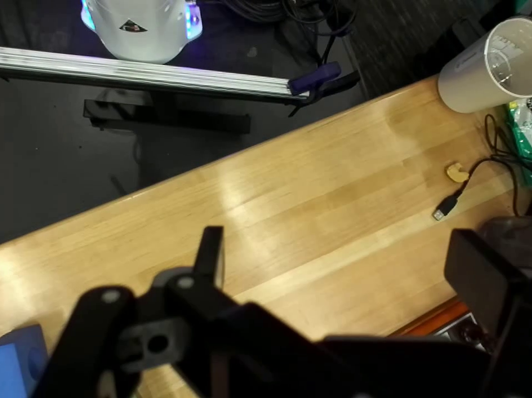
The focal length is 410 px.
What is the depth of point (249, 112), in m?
1.573
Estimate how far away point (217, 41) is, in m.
0.669
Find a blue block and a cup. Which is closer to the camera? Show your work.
Blue block: at (14, 358), depth ≈ 42.8 cm
Cup: at (502, 70), depth ≈ 56.6 cm
Comparison: 42.8 < 56.6
Closer to the camera: blue block
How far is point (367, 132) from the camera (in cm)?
58.7
